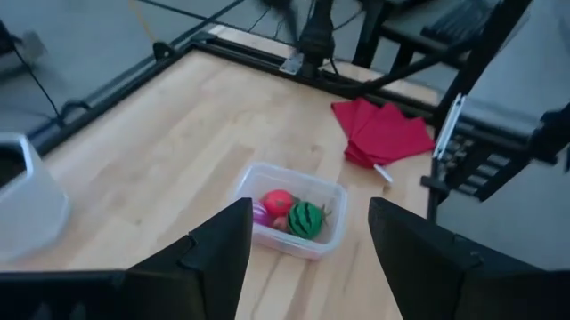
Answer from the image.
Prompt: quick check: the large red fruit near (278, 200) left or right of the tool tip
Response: left

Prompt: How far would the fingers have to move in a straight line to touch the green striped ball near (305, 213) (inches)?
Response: 13.8

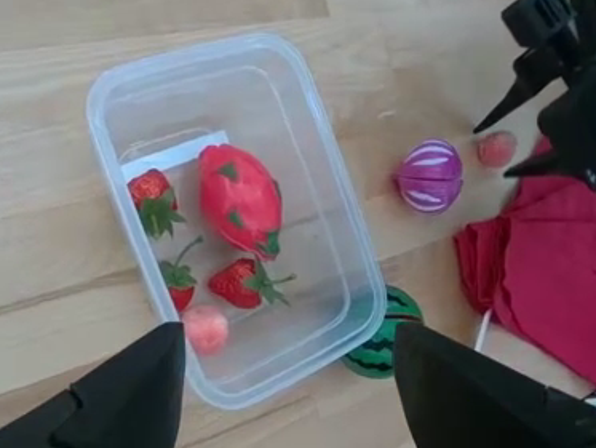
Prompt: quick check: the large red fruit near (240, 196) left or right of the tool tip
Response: left

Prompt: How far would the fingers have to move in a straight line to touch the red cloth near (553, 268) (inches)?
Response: 16.4

